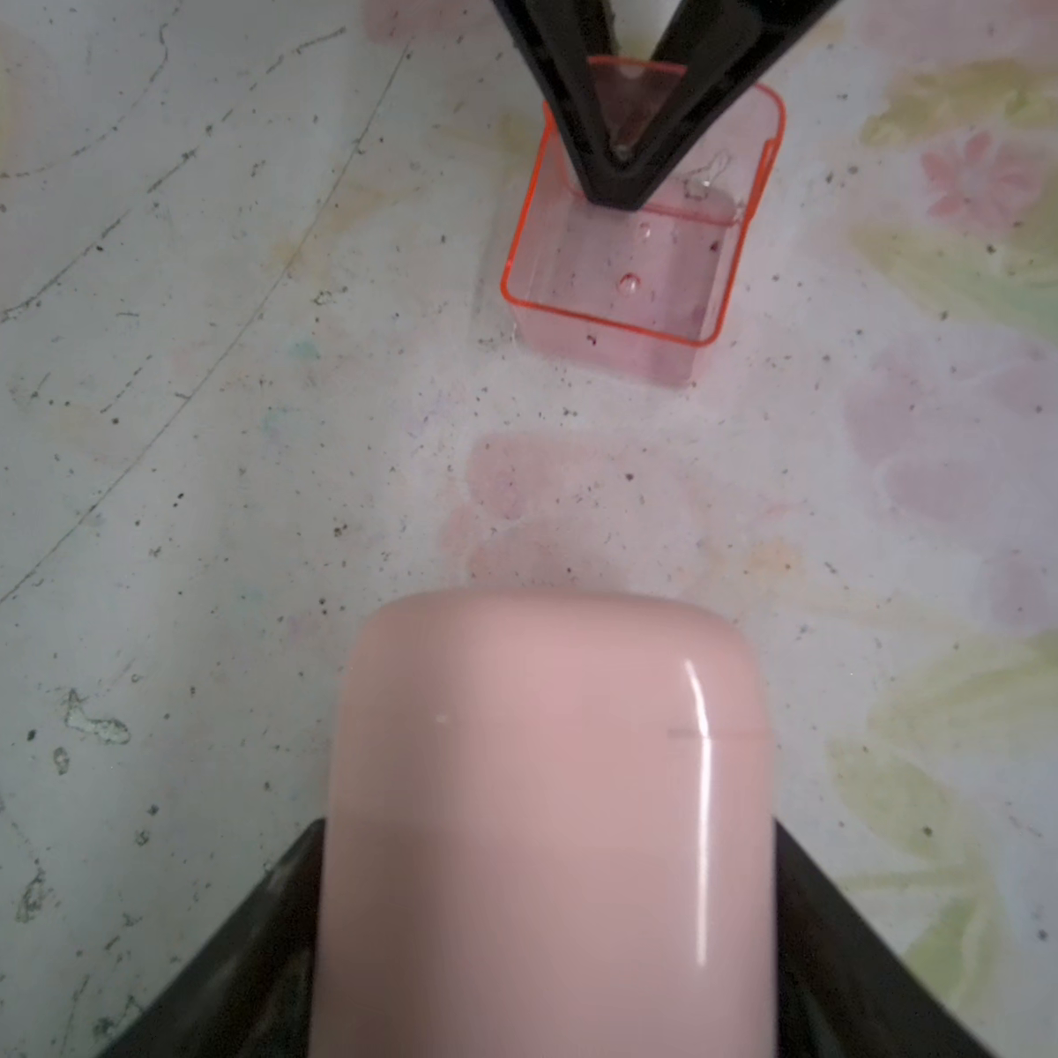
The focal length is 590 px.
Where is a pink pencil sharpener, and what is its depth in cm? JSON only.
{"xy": [615, 284], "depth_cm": 16.4}
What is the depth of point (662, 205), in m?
0.167
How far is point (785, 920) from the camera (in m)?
0.078
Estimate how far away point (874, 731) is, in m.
0.134
